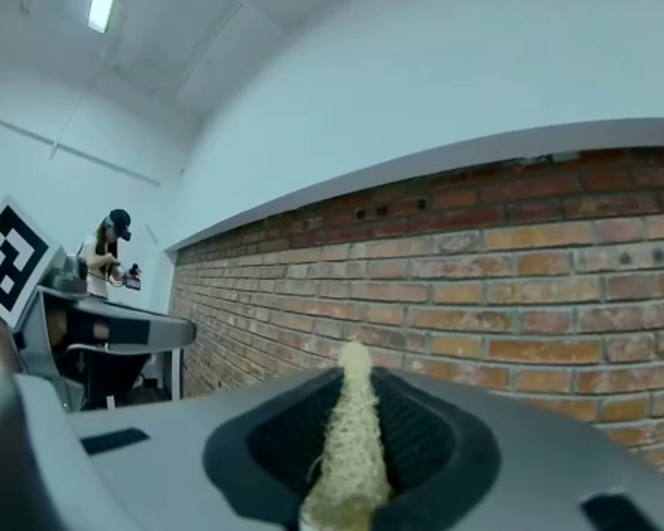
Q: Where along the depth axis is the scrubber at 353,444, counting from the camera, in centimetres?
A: ~8.5 centimetres
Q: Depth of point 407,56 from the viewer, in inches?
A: ~19.2 inches
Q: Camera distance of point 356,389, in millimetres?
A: ~105 millimetres
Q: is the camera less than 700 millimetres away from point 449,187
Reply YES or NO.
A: YES
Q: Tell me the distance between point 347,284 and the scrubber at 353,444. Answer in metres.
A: ~0.565 metres
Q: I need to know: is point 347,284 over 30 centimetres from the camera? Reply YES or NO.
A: YES
